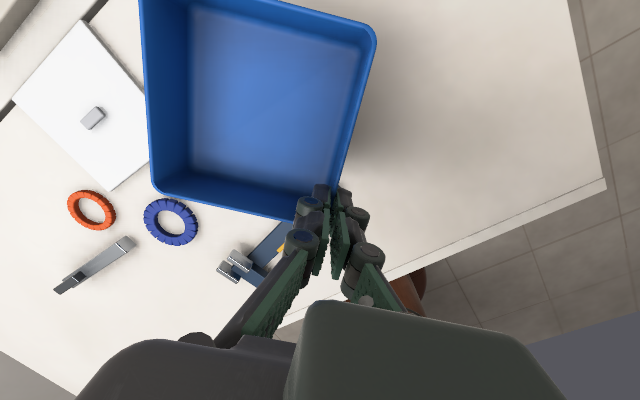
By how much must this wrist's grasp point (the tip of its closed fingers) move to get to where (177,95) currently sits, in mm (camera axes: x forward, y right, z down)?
(4, -110, -84)

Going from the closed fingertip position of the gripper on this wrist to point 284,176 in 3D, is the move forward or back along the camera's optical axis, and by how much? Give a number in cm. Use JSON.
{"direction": "forward", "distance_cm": 4.3}

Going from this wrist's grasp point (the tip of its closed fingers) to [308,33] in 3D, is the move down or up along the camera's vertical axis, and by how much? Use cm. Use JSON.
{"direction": "up", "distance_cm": 12.3}

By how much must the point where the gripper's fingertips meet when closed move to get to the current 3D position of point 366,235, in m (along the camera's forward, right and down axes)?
(0.152, 0.055, 0.039)

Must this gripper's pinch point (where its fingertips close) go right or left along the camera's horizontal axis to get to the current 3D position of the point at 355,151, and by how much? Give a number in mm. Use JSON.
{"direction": "right", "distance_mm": 34}

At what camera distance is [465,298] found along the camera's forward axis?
129.1 cm

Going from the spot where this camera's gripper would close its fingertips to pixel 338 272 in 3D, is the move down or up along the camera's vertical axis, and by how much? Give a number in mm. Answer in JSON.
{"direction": "down", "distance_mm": 29}

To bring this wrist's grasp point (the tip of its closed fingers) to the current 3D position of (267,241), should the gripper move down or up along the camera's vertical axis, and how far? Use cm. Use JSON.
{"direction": "down", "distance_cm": 4.8}

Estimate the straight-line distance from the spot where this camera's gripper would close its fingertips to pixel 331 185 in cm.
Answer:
2.3

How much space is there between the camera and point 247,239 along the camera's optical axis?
1.102ft

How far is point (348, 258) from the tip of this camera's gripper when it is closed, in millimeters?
49

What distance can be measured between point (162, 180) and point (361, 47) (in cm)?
17.2

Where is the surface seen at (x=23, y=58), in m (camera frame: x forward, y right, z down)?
(0.255, -0.313, -0.149)

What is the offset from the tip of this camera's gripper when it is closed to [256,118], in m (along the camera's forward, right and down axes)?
(0.024, -0.058, -0.074)

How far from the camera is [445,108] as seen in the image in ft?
0.84

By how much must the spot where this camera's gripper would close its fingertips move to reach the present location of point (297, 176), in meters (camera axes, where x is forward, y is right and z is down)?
(0.042, -0.027, -0.029)

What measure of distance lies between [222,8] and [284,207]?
14.3 centimetres

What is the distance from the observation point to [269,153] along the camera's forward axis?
207 millimetres

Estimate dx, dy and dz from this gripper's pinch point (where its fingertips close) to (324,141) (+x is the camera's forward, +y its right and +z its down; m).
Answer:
(0.029, -0.003, -0.056)

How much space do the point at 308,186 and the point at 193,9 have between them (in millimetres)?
150
